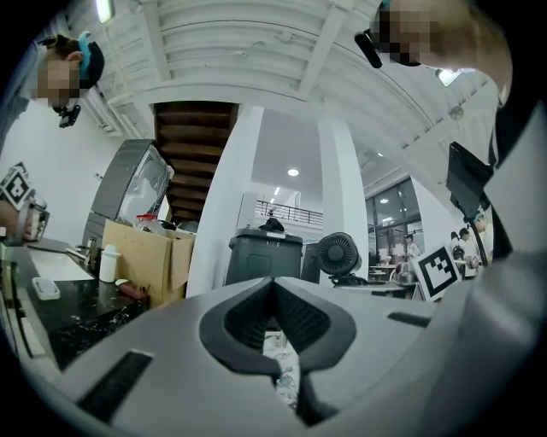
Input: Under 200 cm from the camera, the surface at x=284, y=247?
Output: yes
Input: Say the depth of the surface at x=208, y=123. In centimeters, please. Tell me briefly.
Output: The depth of the surface at x=208, y=123 is 136.9 cm.
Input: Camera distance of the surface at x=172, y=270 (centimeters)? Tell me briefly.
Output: In this image, the depth of the surface at x=172, y=270 is roughly 49.0 cm.
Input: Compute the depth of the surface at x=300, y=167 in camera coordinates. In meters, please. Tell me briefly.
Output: The camera is separated from the surface at x=300, y=167 by 5.531 m.
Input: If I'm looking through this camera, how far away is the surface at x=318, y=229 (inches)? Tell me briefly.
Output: Measured from the camera, the surface at x=318, y=229 is 264.3 in away.
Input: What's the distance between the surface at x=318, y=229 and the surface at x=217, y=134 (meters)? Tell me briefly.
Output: The surface at x=217, y=134 lies at a distance from the surface at x=318, y=229 of about 6.400 m.
